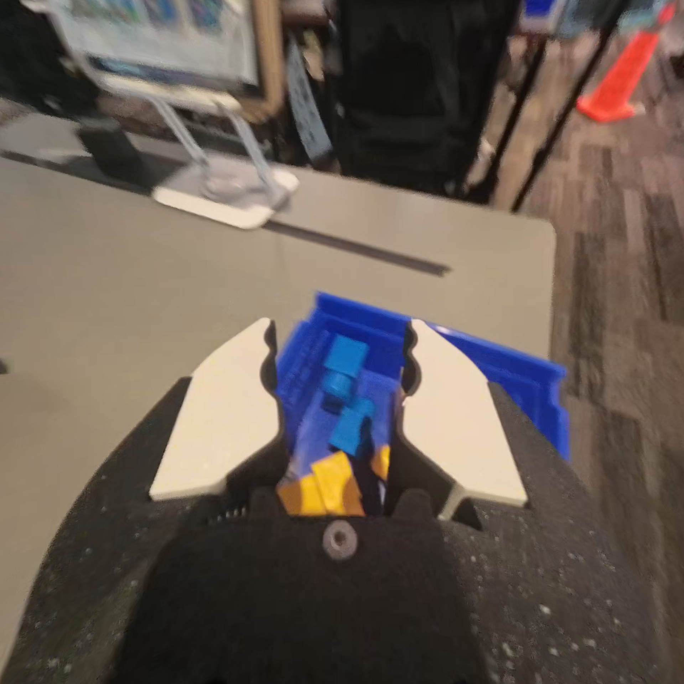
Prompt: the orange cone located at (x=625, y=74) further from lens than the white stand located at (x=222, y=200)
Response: yep

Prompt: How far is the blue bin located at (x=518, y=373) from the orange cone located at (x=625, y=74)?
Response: 311.3 centimeters

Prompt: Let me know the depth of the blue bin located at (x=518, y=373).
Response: 24.2 centimeters

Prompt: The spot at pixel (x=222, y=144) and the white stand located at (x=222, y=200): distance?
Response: 210.7 centimeters

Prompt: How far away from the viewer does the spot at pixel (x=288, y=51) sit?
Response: 137.7 centimeters

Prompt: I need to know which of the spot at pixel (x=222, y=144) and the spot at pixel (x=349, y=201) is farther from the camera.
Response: the spot at pixel (x=222, y=144)

